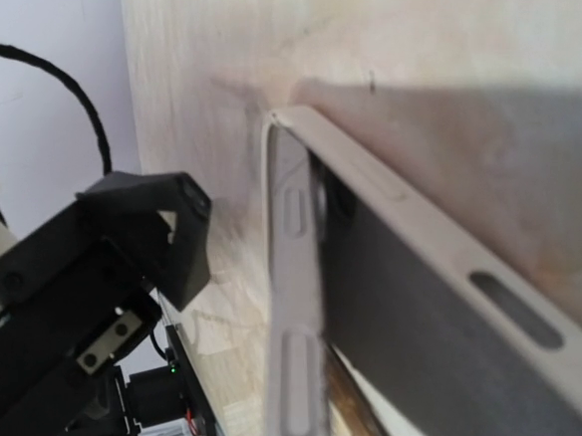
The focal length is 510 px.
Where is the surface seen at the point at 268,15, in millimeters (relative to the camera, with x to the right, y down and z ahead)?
(-8, -68, 164)

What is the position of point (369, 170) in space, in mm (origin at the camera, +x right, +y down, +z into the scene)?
(16, -10, 102)

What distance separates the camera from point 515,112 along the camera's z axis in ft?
0.254

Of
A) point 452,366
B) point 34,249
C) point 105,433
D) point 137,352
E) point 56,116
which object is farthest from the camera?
point 137,352

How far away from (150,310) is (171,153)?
190mm

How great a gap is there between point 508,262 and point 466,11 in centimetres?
4.5

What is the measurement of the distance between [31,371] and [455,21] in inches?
7.51

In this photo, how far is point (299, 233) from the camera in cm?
9.0

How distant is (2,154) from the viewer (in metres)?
0.605

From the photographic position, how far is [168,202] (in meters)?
0.172

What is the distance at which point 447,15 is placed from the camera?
0.087m

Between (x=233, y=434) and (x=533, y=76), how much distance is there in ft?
1.228

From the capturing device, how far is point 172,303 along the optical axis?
0.216 metres

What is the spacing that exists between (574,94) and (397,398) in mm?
84

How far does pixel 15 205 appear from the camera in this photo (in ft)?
2.068

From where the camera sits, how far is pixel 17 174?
0.621 meters

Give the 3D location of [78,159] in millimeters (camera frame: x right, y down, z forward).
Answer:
(-284, -77, 647)

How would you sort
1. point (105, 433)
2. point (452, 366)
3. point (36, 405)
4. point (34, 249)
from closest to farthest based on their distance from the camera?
1. point (452, 366)
2. point (36, 405)
3. point (34, 249)
4. point (105, 433)

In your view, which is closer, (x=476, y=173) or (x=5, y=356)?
(x=476, y=173)

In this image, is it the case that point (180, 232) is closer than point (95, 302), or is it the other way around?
point (180, 232)

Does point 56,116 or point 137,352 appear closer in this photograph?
point 56,116

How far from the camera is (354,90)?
12.3 cm

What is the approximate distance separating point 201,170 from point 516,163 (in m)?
0.241
